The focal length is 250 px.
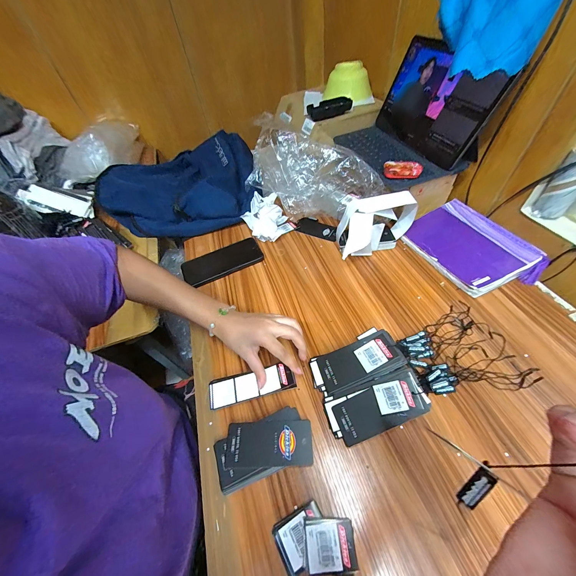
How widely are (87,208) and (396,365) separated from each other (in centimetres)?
80.9

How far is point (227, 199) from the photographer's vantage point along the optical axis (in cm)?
60.7

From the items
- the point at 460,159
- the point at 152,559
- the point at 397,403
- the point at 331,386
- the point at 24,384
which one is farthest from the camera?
the point at 460,159

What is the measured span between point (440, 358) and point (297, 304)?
241 mm

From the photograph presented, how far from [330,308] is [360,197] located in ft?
0.755

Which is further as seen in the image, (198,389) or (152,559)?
(198,389)

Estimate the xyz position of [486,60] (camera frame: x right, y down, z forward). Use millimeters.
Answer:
(255, -293, 318)

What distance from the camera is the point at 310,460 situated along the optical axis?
0.296 meters

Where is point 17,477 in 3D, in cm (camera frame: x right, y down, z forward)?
(-15.7, 11.0, 14.4)

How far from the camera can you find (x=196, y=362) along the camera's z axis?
0.407 meters

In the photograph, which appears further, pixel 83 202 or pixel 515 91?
pixel 83 202

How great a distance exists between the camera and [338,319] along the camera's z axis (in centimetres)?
43.2

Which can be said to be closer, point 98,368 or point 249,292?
point 98,368

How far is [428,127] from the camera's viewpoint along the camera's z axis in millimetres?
519

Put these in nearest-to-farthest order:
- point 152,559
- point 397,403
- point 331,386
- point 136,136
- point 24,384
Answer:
point 24,384
point 152,559
point 397,403
point 331,386
point 136,136

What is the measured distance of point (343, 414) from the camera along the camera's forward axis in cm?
32.3

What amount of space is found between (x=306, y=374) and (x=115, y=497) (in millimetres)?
243

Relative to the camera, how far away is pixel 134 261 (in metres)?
0.370

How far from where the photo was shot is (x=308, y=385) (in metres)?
0.363

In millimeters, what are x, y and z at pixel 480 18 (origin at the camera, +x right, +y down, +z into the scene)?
(239, -334, 307)

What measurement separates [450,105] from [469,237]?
0.257 m

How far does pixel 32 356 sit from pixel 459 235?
2.230 feet

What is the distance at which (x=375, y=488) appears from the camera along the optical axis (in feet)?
0.938
